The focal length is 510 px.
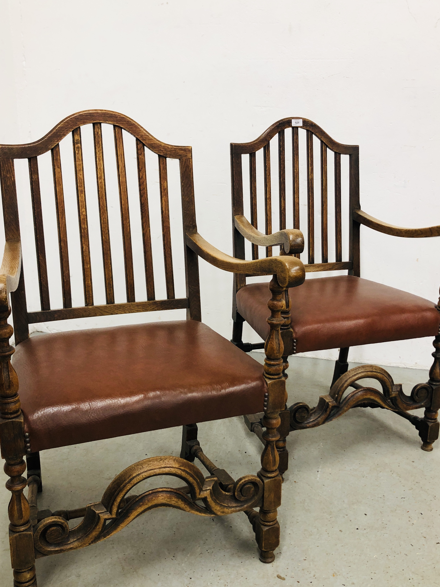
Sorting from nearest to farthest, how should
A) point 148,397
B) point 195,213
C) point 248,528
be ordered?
1. point 148,397
2. point 248,528
3. point 195,213

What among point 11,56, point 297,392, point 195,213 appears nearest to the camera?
point 195,213

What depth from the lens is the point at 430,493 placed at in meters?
1.50

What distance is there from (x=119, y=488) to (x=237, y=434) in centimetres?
86

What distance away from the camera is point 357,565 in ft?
4.01

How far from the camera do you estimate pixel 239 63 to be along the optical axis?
2465 mm

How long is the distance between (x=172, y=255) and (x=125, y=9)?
1.21 meters

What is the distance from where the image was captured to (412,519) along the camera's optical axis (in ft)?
4.55

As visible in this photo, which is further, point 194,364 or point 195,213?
point 195,213

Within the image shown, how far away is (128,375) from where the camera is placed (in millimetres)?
1079

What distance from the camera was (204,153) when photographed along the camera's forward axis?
2.57 metres

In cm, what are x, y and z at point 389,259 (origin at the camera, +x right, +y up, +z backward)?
(83, 17, -251)

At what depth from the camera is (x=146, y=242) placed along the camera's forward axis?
152 centimetres

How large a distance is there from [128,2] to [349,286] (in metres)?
1.80

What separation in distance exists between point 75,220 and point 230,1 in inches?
53.7

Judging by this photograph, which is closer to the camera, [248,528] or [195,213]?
[248,528]

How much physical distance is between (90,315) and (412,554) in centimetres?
103

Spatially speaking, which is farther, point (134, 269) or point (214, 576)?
point (134, 269)

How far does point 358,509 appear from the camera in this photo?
1.44 metres

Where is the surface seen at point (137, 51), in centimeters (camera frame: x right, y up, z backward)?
(-41, 119, -255)

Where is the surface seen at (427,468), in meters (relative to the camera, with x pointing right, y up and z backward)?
(0.67, -0.56, -1.64)

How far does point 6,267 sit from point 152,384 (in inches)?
16.8

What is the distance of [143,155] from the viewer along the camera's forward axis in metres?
1.50
